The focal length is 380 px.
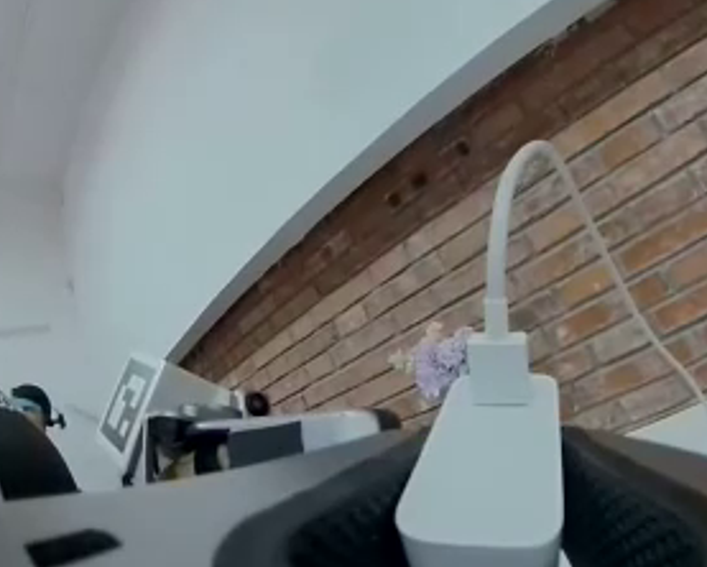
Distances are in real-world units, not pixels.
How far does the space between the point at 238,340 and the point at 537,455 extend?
1.354 metres

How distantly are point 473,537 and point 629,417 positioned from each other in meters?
0.686

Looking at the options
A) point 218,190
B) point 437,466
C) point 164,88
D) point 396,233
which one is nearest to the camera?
point 437,466

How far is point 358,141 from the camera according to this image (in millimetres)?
708

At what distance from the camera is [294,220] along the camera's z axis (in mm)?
887

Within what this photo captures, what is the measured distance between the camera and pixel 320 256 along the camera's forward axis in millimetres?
1028

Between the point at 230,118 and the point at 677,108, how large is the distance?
3.308 ft

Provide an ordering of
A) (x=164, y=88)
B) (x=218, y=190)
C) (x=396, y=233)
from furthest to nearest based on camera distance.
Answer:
(x=164, y=88)
(x=218, y=190)
(x=396, y=233)

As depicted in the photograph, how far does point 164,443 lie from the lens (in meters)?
0.218

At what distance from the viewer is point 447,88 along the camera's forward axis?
23.42 inches

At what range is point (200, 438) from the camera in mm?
216

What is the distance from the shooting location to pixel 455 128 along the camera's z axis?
0.718 m

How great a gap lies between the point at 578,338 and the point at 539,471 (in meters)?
0.625

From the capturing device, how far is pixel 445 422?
0.104 meters

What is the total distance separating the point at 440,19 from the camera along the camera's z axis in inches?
22.01

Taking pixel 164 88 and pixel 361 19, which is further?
pixel 164 88

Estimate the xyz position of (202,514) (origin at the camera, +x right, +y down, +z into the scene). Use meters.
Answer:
(-0.030, 0.042, 0.070)

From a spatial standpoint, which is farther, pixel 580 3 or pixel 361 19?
pixel 361 19

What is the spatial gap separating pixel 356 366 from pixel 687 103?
914 millimetres

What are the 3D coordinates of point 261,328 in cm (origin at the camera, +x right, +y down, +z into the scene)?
(-28.4, 13.7, 125.4)

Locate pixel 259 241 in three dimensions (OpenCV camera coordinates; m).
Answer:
(-0.224, -0.096, 0.951)

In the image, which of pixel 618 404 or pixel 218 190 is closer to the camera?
pixel 618 404

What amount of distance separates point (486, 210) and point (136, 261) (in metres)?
1.397
